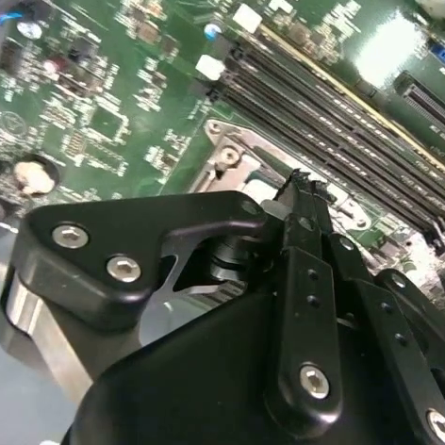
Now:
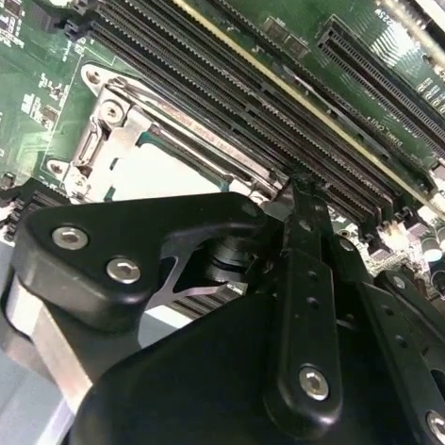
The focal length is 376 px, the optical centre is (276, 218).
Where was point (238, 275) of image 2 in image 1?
on the gripper
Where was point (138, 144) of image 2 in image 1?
[246, 181]
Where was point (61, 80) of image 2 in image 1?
[185, 134]
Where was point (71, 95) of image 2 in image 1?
[190, 145]
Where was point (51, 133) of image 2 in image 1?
[167, 177]
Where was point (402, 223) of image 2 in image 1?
out of view
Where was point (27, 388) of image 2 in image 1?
hidden
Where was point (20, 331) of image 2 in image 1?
on the gripper
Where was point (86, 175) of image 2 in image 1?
hidden
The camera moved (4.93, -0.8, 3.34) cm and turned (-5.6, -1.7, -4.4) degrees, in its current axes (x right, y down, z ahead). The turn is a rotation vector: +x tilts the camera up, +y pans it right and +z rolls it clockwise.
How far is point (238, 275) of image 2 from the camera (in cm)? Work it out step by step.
Match in image 1: it moves with the camera, so can't triangulate
Estimated depth ≈ 11.0 cm
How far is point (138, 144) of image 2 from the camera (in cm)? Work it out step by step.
Match in image 1: (246, 181)
Lens distortion: small
Corrected for the turn = (246, 181) rotated by (5.6, 1.7, 4.4) degrees = (261, 142)
Shift in x = 261 − 138 = 123 px
Pixels from centre = 261 − 276 = -15 px
Depth = (focal length × move right − pixels from centre × move ahead) / shift = (376 × 4.93 − (-15) × 3.34) / 123 = (1853.68 − (-50.1)) / 123 = 1903.78 / 123 = 15.5 cm
